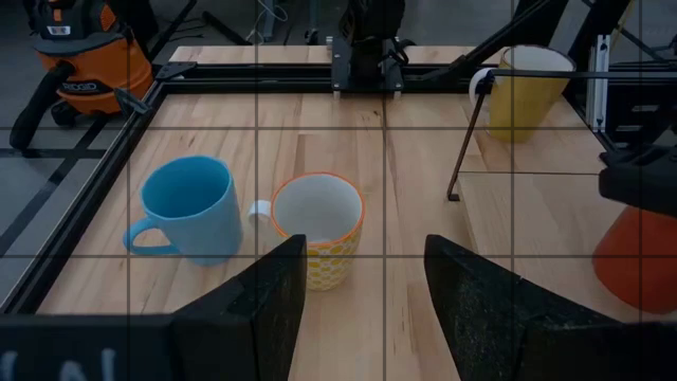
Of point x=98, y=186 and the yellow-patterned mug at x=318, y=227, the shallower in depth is the yellow-patterned mug at x=318, y=227.
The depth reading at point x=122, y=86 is 1907 mm.
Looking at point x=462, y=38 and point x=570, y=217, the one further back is point x=462, y=38.
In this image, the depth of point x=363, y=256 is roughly 396 mm.
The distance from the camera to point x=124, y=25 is 1857 mm.
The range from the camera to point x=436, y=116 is 578 mm.
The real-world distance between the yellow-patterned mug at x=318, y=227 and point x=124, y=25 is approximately 2138 mm.
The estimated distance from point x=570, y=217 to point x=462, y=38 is 2584 mm.
